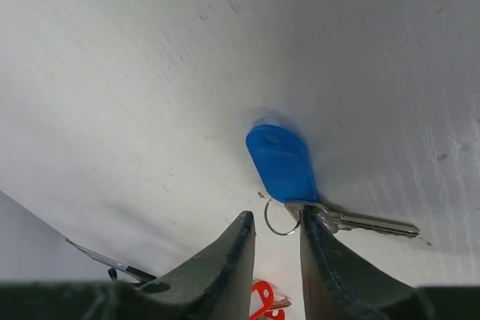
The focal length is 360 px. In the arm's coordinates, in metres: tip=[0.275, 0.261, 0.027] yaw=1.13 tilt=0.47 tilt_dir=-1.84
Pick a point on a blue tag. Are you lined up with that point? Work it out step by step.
Blue tag: pixel (276, 146)
Where the gripper would land: (281, 207)
Gap right in the picture ≈ -0.002 m
Gap up in the picture ≈ 0.038 m
Picture right, in the arm's axes = (cos(yaw), sin(yaw)) = (cos(1.13), sin(1.13)) = (0.427, 0.904)
Picture up, in the arm's axes = (-sin(yaw), cos(yaw)) = (-0.904, 0.427)
Move = gap right · picture right + gap up · picture up = -0.002 · (0.427, 0.904) + 0.038 · (-0.904, 0.427) = (-0.035, 0.014) m
New position = tip + move = (0.275, 0.261) + (-0.035, 0.014) = (0.240, 0.275) m
Length of the move = √((-0.035)² + 0.014²) = 0.038 m
Lined up (within 0.02 m)? 0.038 ≥ 0.02, so no
